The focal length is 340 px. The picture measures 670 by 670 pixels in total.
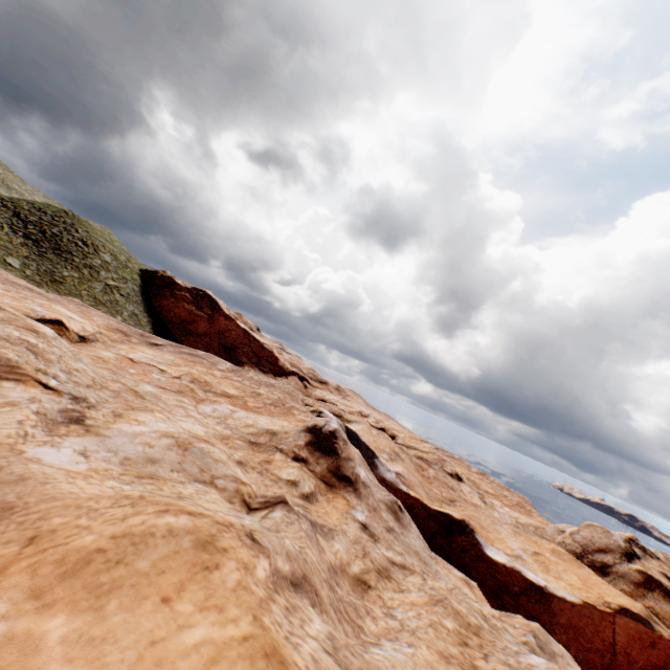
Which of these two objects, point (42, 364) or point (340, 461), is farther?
point (340, 461)

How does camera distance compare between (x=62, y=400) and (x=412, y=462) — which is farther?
(x=412, y=462)

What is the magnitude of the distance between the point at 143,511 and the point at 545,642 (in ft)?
56.6

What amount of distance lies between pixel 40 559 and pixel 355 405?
50.9 meters

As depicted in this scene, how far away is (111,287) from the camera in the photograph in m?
39.0

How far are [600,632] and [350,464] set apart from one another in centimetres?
1944

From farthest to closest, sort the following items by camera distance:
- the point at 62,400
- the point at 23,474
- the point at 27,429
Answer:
the point at 62,400, the point at 27,429, the point at 23,474

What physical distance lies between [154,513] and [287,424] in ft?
57.8

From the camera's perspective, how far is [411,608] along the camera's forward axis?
11617 millimetres

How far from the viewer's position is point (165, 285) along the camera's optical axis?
1839 inches

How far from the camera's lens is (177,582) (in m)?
5.96

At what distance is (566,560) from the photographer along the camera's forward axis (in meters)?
27.5

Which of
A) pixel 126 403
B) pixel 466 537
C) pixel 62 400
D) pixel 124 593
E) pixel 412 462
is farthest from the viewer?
pixel 412 462

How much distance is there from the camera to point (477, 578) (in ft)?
75.3

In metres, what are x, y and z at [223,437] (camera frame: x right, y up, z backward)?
(-6.22, -5.70, -18.70)

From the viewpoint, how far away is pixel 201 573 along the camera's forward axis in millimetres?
6324

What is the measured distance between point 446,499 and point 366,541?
20.3 meters

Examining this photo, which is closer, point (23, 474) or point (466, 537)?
point (23, 474)

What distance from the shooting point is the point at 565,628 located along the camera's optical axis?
20.9 metres

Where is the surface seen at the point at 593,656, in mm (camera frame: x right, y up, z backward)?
(16249, -20270, -21094)

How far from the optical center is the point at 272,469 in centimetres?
1661

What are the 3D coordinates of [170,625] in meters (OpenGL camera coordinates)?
(-2.52, -4.45, -5.13)

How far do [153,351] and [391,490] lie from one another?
889 inches
